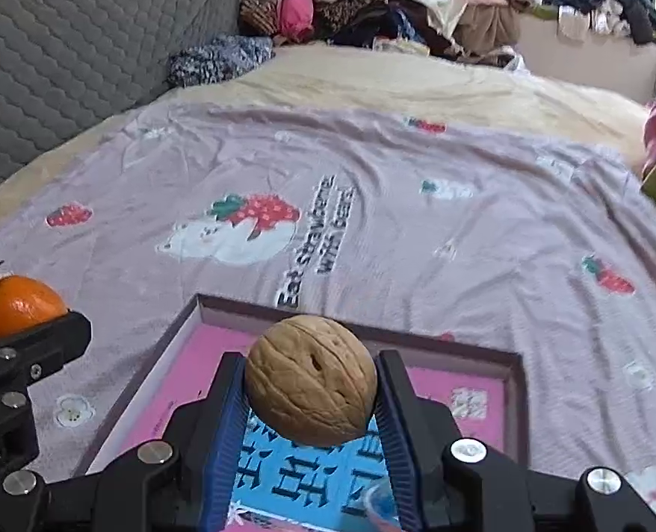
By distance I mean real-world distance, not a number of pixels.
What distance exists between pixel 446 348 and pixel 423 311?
7.5 centimetres

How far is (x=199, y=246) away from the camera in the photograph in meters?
0.518

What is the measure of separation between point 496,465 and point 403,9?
2.194m

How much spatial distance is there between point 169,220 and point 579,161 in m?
0.686

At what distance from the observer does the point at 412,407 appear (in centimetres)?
8.9

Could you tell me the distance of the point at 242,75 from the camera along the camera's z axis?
1.203m

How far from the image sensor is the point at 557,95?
114.8 centimetres

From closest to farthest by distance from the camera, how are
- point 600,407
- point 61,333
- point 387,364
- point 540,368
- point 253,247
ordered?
point 387,364, point 61,333, point 600,407, point 540,368, point 253,247

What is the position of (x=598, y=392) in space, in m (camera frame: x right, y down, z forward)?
(0.246, 0.117, 0.354)

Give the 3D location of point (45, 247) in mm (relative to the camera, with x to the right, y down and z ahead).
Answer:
(-358, -21, 503)

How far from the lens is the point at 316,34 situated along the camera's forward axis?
163.0 centimetres

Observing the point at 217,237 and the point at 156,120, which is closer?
the point at 217,237

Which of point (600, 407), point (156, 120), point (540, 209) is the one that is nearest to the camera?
point (600, 407)

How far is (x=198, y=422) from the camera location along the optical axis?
0.085m

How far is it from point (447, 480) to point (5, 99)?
948 millimetres

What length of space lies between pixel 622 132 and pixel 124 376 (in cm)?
117.9

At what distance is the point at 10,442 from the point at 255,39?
5.077 feet

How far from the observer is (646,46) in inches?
78.68

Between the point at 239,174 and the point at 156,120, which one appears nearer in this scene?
the point at 239,174

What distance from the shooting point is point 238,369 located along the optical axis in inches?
4.28

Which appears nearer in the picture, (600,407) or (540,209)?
(600,407)

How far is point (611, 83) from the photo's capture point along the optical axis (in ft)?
7.232

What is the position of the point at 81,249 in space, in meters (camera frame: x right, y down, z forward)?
(-0.301, -0.018, 0.505)
